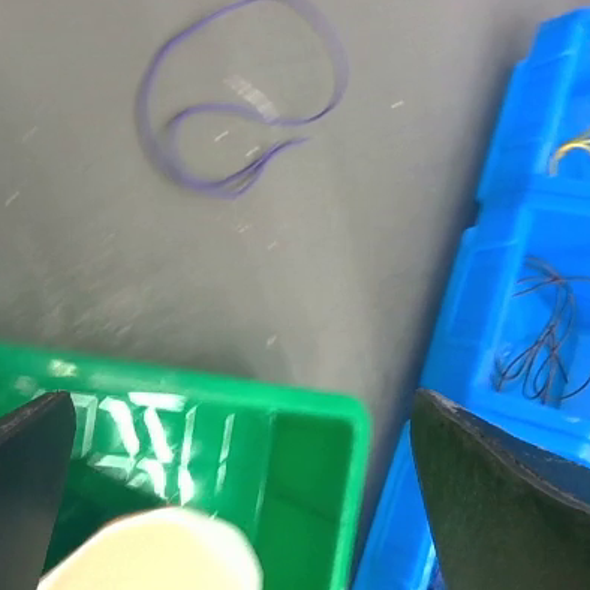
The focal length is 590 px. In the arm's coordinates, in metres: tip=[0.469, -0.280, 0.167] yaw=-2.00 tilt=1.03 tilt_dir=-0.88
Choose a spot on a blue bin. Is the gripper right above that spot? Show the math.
Blue bin: pixel (587, 270)
Going straight down, the gripper lands at: (111, 384)
Offset right in the picture ≈ 0.380 m
Offset up in the picture ≈ 0.065 m
Picture right, in the arm's axes = (cos(yaw), sin(yaw)) = (cos(-2.00), sin(-2.00)) = (-0.416, -0.909)
Picture up, in the arm's axes = (-sin(yaw), cos(yaw)) = (0.909, -0.416)
Move = offset right × picture right + offset up × picture up = 0.380 × (-0.416, -0.909) + 0.065 × (0.909, -0.416) = (-0.099, -0.372) m
Target = tip + move = (0.469, -0.280) + (-0.099, -0.372) = (0.370, -0.652) m
Distance to move = √((-0.099)² + (-0.372)²) = 0.385 m
Lined up (within 0.02 m)? 0.385 ≥ 0.02, so no
